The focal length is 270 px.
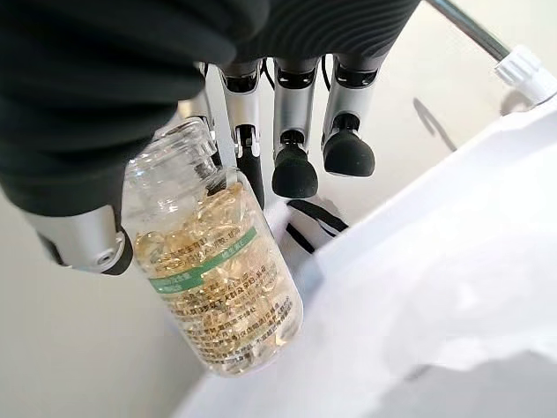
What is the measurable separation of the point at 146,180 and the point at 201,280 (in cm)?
3.4

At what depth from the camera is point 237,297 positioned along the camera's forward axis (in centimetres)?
9.1

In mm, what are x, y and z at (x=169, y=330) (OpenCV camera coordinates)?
(-251, 279, 621)

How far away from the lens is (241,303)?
0.092 metres

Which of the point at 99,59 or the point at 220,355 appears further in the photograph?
the point at 220,355

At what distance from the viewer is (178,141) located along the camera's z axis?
0.080 meters

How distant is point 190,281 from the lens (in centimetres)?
8.3

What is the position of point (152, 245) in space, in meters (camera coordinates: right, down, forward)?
(-0.038, 0.011, 0.081)

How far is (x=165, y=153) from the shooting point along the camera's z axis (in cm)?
7.8

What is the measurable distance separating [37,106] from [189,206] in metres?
0.049

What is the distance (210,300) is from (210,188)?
36 millimetres

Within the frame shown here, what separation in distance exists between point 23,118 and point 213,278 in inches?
2.44

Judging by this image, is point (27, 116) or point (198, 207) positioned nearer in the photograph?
point (27, 116)

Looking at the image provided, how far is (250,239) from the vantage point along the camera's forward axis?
0.302 ft

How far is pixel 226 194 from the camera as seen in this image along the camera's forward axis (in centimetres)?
8.7

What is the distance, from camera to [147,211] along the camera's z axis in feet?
0.262

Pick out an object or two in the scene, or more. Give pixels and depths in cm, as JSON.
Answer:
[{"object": "bottle", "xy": [219, 279], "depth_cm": 8.7}]
